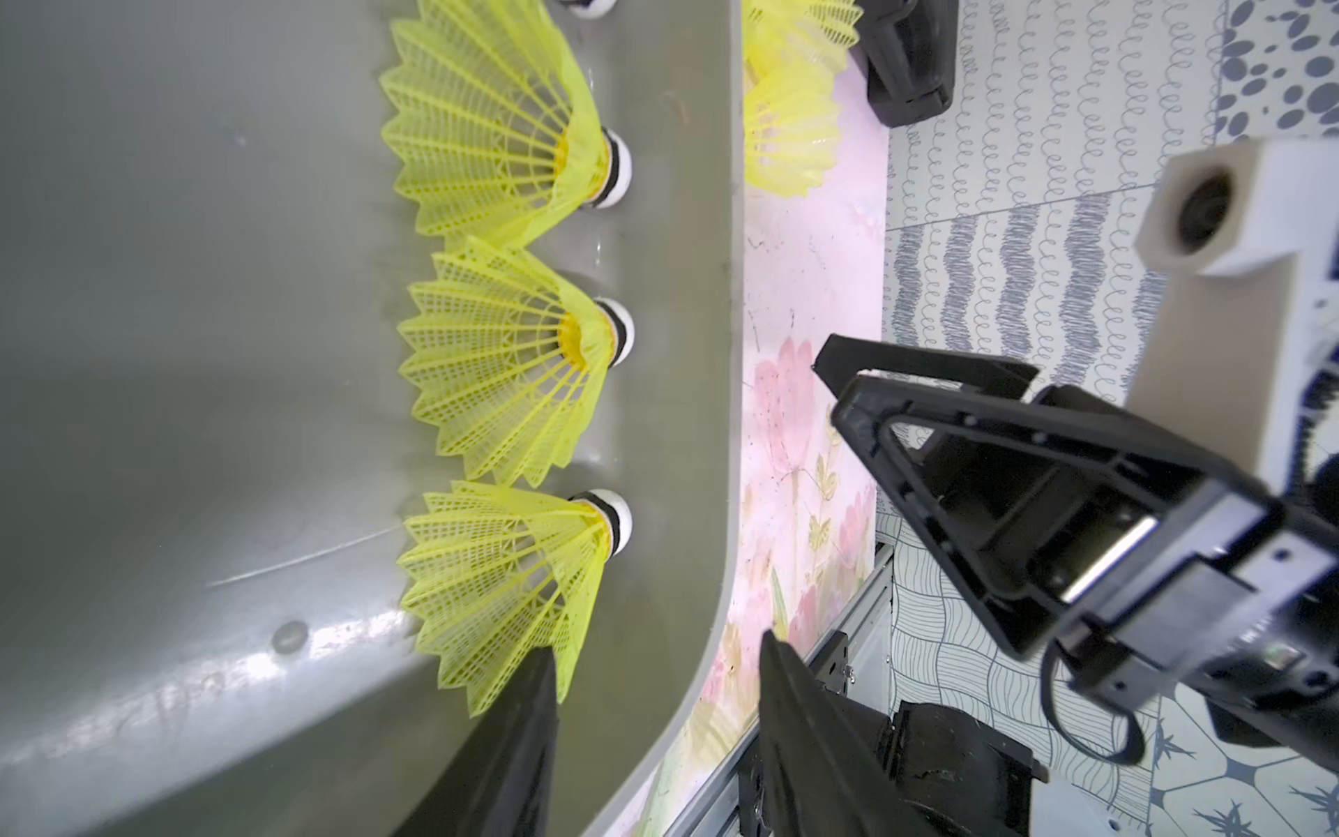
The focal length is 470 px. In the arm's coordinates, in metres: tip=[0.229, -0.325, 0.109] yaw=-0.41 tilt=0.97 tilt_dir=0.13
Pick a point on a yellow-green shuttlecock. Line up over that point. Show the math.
Yellow-green shuttlecock: at (504, 565)
Spot straight below the gripper: (444, 571)
Error right in the image ≈ 0.020 m
Error up in the image ≈ -0.003 m
Image right, in the arm's axes = (cos(yaw), sin(yaw)) = (cos(-0.41), sin(-0.41)) = (0.917, -0.399)
Image up, in the arm's axes = (-sin(yaw), cos(yaw)) = (0.399, 0.917)
Move = error right · image right + error up · image up = 0.020 · (0.917, -0.399) + (-0.003) · (0.399, 0.917) = (0.017, -0.011) m
Target = tip + move = (0.229, -0.325) + (0.017, -0.011) = (0.246, -0.336) m
Length of the move = √(0.017² + (-0.011)²) = 0.02025 m
Lined up before the move (within 0.02 m)? 0.02025 ≥ 0.02, so no
